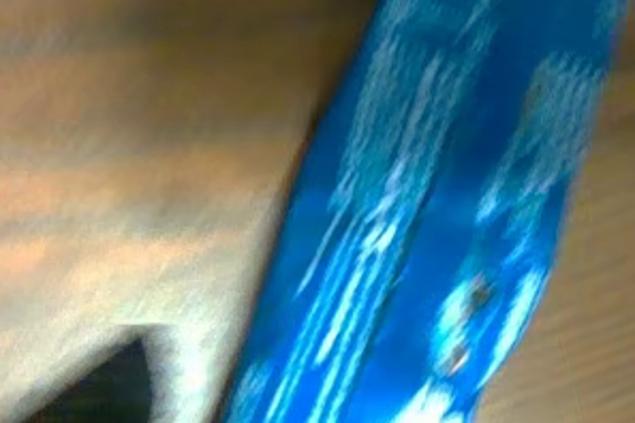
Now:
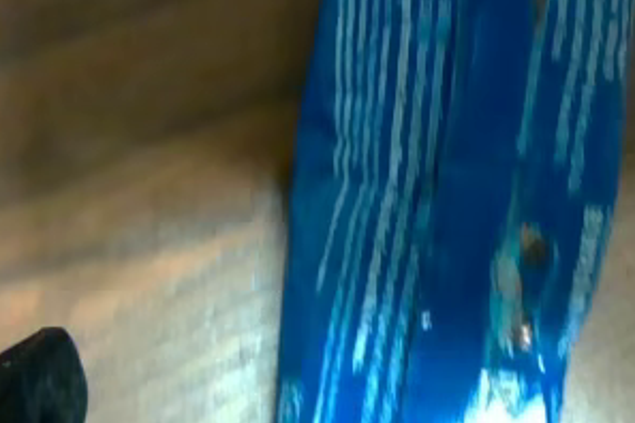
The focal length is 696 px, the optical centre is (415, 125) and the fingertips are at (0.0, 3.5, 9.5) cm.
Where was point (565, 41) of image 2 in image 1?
[537, 139]
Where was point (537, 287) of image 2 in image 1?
[479, 321]
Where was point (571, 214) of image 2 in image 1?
[515, 274]
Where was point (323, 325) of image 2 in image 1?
[298, 322]
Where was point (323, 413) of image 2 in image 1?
[283, 395]
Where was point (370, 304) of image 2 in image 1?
[341, 310]
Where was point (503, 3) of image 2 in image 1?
[500, 106]
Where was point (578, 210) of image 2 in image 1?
[518, 270]
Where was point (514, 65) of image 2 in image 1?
[494, 154]
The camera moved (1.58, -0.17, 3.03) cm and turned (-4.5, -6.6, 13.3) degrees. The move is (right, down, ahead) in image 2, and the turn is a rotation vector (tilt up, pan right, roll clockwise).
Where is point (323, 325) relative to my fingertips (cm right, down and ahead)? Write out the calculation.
Same point in image 1: (298, 322)
Lens distortion: small
Without the rotation = (298, 322) rotated by (4.5, 6.6, -13.3) degrees = (421, 275)
Disparity in x = 421 - 323 = 98 px
Pixels from centre = 421 - 415 = 6 px
Depth = (focal length * move right - pixels from centre * move ahead) / disparity = (696 * 1.58 - 6 * 3.03) / 98 = (1099.68 - 18.18) / 98 = 1081.5 / 98 = 11.0 cm
Right of the camera = (x - centre x) * depth / focal length = (323 - 415) * 11.0 / 696 = -1.5 cm
Down from the camera = (y - centre y) * depth / focal length = (325 - 125) * 11.0 / 696 = 3.2 cm
Offset = (right, down, depth) - fingertips = (-1.5, 3.2, 11.0) - (0.0, 3.5, 9.5) = (-1.5, -0.3, 1.5) cm
Would the fingertips close on that exact spot? no
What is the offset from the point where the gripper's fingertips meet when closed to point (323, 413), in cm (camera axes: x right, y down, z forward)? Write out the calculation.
Same point in image 1: (283, 395)
Lens distortion: small
Without the rotation = (283, 395) rotated by (4.5, 6.6, -13.3) degrees = (423, 345)
Disparity in x = 423 - 323 = 100 px
Pixels from centre = 423 - 415 = 8 px
Depth = (focal length * move right - pixels from centre * move ahead) / disparity = (696 * 1.58 - 8 * 3.03) / 100 = (1099.68 - 24.24) / 100 = 1075.44 / 100 = 10.8 cm
Right of the camera = (x - centre x) * depth / focal length = (323 - 415) * 10.8 / 696 = -1.4 cm
Down from the camera = (y - centre y) * depth / focal length = (413 - 125) * 10.8 / 696 = 4.5 cm
Offset = (right, down, depth) - fingertips = (-1.4, 4.5, 10.8) - (0.0, 3.5, 9.5) = (-1.4, 1.0, 1.3) cm
Would the fingertips close on that exact spot? maybe
